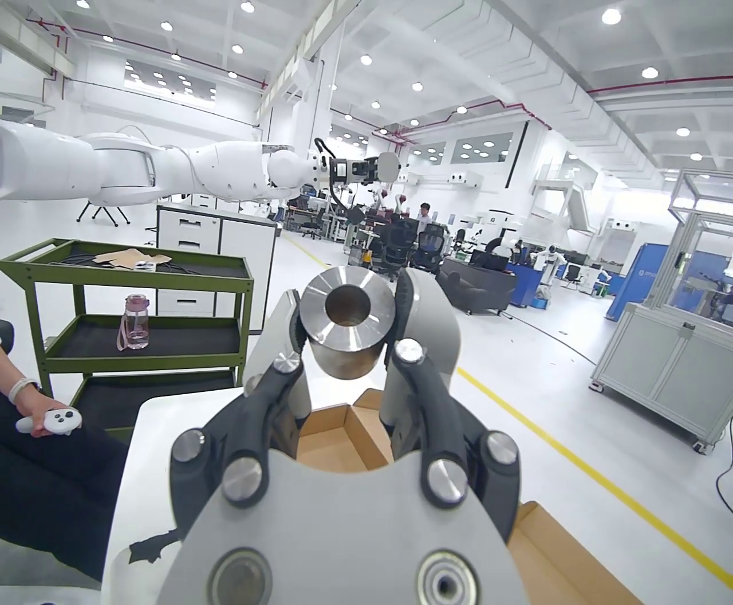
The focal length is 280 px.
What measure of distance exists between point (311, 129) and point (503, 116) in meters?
3.941

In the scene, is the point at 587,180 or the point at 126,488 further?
the point at 587,180

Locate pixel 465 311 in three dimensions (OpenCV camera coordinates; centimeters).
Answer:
(145.5, 26.5, 368.2)

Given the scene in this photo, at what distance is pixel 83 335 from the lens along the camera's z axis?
39.96 inches

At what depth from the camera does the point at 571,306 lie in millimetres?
4967

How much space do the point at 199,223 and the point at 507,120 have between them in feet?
20.955

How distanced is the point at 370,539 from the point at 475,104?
699.6 cm

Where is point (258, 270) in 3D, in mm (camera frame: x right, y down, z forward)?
(-736, -161, 2033)

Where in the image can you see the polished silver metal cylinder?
(347, 313)

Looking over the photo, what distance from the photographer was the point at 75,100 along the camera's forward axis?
17.541 feet

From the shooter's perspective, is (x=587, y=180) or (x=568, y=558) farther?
(x=587, y=180)

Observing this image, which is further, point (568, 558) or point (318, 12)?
point (318, 12)

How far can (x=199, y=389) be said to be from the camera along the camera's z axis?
125.5cm

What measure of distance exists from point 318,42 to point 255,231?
3655 millimetres

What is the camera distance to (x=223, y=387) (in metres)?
1.286

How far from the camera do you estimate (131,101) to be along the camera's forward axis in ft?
18.953

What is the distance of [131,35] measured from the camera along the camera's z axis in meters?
5.015

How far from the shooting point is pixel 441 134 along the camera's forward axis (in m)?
6.404
